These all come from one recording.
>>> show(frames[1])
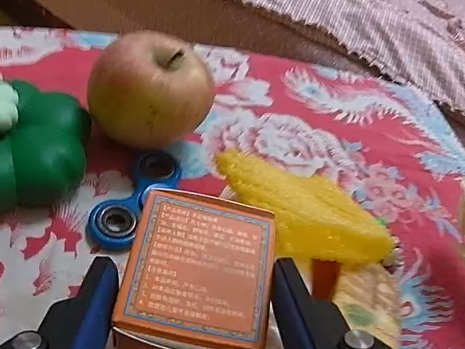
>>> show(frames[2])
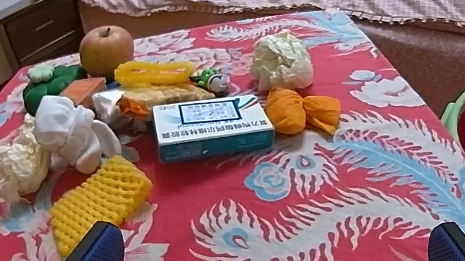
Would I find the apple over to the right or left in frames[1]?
left
